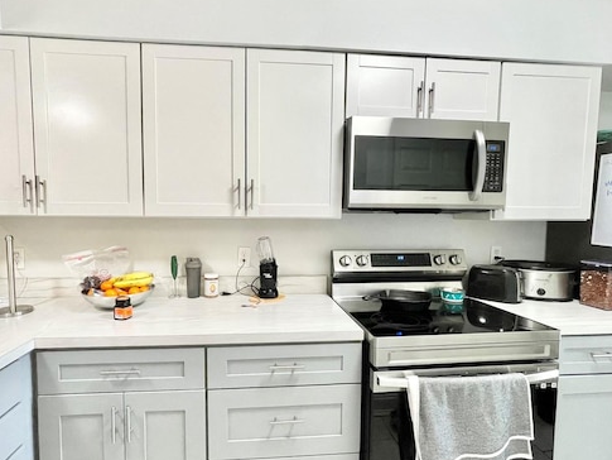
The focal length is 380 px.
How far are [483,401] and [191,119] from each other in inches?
65.5

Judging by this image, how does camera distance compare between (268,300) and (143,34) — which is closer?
(143,34)

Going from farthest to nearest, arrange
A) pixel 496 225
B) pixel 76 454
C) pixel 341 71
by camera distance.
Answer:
1. pixel 496 225
2. pixel 341 71
3. pixel 76 454

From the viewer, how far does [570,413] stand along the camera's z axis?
1776 millimetres

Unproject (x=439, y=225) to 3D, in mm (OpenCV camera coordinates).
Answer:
(764, -25, 2282)

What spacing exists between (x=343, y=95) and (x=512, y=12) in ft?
2.90

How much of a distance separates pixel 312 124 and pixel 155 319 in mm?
1104

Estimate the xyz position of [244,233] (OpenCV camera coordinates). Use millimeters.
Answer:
(-343, 18, 2077)

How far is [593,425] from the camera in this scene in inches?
70.9

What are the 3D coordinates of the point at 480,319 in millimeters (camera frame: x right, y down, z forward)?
(787, 407, 1810)

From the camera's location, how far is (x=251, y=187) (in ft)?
5.75

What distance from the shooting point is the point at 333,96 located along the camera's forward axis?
178 centimetres

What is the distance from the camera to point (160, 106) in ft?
5.46

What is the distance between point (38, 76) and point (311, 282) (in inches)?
62.8

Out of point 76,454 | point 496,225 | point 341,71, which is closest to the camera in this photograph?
point 76,454

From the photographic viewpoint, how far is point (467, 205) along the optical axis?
186 cm

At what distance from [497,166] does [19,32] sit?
2.17m

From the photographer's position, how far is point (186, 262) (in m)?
2.00

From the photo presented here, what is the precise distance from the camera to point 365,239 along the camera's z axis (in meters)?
2.20

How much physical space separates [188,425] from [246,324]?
0.44 meters

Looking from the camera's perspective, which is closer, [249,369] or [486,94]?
[249,369]

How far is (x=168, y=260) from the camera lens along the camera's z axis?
2.02 metres
